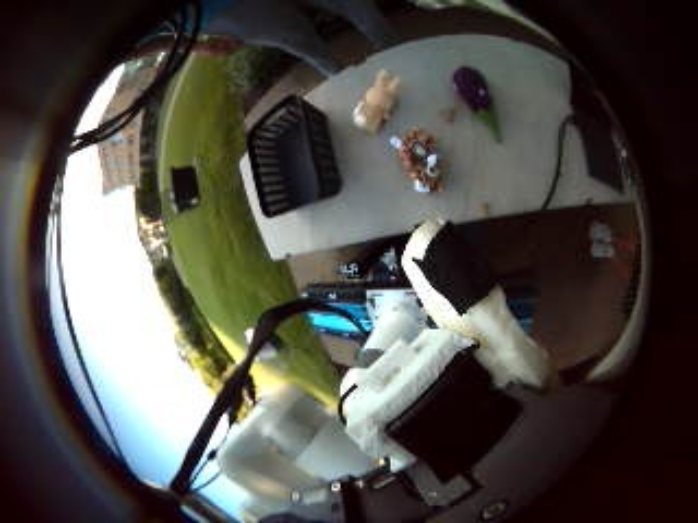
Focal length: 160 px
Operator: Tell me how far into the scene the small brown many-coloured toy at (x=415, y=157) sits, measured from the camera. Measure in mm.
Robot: ~341 mm
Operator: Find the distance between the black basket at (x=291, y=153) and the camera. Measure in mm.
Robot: ~567 mm
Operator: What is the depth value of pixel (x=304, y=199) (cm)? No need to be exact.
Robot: ~62 cm
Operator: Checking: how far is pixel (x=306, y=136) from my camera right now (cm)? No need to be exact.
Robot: ~37 cm
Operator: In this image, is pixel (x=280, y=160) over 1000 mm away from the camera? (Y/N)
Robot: N
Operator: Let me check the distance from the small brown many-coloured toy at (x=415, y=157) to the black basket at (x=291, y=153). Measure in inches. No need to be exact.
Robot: ~19 in
